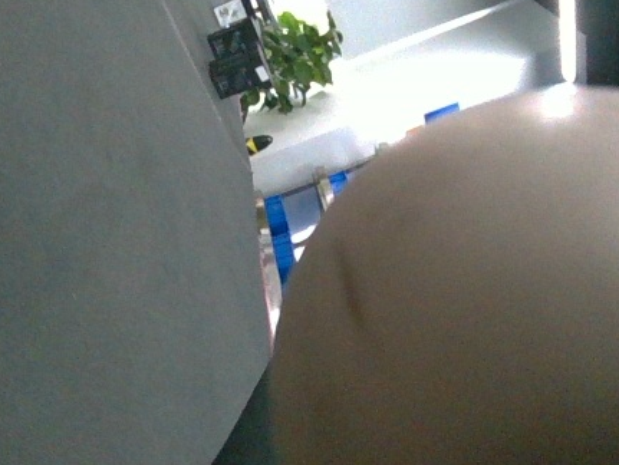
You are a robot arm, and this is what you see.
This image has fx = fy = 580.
Depth of the surface at x=127, y=375 from the viewer (inches)? Roughly is fine. 18
how far away is the surface at x=68, y=293 from the camera in this shot
Use inches. Roughly is fine. 16
Please compute the straight-line distance between the surface at x=196, y=398 and the surface at x=405, y=336. Use inches. Roughly is fine. 21
Please tell me the depth of the surface at x=405, y=336 as seen from the camera. Use inches. Roughly is fine. 3
